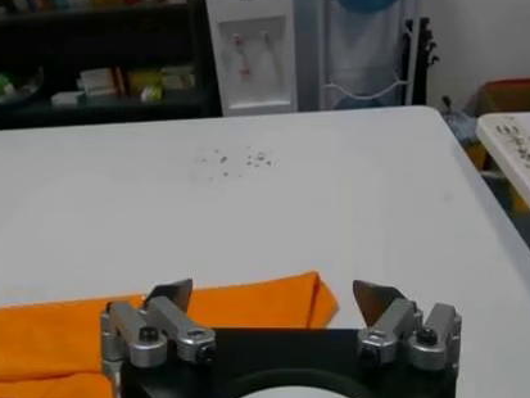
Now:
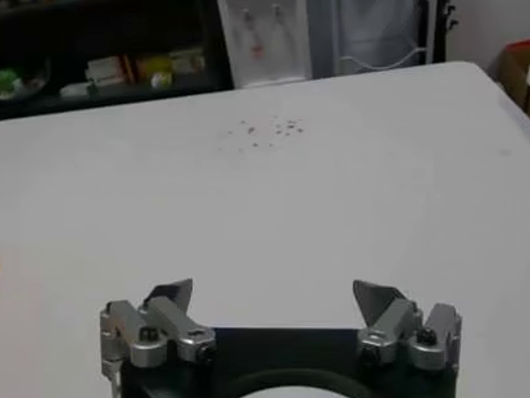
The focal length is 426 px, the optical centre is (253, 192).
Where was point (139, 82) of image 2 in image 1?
[129, 95]
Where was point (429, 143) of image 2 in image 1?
[383, 183]
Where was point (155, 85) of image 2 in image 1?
[145, 99]
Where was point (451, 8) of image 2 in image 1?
[432, 45]
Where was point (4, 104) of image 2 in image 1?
out of view
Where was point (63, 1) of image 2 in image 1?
[59, 13]
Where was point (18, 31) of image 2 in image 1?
[13, 37]
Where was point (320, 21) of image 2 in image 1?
[308, 48]
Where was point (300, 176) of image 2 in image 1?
[263, 207]
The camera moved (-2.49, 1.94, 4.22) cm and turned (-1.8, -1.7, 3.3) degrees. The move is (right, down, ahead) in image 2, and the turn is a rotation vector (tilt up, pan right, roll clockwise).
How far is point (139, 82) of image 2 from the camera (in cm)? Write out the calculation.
Same point in image 1: (129, 95)
Lens distortion: small
Without the rotation = (129, 95) rotated by (1.8, 1.7, -3.3) degrees = (136, 89)
Disparity in y = 89 - 82 = 7 px, too small to triangulate
Depth by eye: about 183.4 cm
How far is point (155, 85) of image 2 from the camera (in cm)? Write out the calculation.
Same point in image 1: (145, 99)
Lens distortion: small
Without the rotation = (145, 99) rotated by (1.8, 1.7, -3.3) degrees = (152, 92)
Disparity in y = 92 - 85 = 7 px, too small to triangulate
Depth by eye: about 171.2 cm
